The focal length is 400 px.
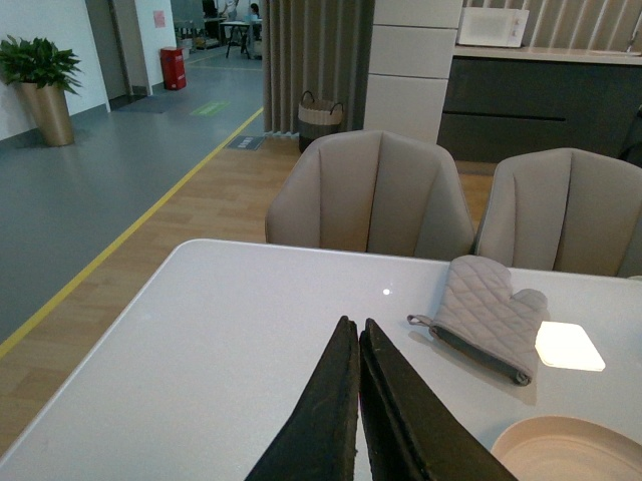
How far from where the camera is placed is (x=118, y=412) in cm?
47.8

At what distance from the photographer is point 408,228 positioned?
3.007 feet

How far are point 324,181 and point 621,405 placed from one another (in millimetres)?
637

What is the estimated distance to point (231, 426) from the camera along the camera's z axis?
464 mm

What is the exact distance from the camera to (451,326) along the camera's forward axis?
563 mm

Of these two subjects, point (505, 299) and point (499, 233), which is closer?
point (505, 299)

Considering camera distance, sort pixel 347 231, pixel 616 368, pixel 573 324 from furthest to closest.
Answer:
pixel 347 231
pixel 573 324
pixel 616 368

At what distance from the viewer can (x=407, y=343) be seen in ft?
1.914

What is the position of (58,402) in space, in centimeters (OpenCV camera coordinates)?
(-32.3, 19.3, 48.9)

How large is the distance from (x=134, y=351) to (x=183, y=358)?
7.3 cm

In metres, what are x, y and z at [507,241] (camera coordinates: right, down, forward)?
(0.398, -0.011, 0.850)

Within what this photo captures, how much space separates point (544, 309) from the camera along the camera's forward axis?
62.1 centimetres

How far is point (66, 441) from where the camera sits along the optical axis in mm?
445

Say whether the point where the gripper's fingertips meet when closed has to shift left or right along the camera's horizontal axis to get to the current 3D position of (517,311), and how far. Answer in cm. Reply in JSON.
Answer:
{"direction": "right", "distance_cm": 29.3}

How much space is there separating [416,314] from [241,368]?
286 millimetres

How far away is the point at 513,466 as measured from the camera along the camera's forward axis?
416 millimetres

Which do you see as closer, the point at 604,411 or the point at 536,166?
the point at 604,411

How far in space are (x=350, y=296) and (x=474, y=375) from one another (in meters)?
0.233

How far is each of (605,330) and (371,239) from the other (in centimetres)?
48.9

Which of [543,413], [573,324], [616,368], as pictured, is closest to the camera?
[543,413]

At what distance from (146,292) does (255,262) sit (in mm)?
201

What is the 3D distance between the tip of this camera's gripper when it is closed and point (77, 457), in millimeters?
474

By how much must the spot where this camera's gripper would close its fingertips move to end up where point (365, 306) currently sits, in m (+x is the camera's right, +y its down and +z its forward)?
(0.065, 0.078, 0.558)

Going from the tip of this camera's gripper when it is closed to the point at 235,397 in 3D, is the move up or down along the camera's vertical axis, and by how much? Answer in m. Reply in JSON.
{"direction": "down", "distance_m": 0.168}

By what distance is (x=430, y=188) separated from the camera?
87.0 cm

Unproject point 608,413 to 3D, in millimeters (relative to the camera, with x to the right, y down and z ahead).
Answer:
(351, 204, 483)

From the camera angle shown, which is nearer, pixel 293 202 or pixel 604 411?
pixel 604 411
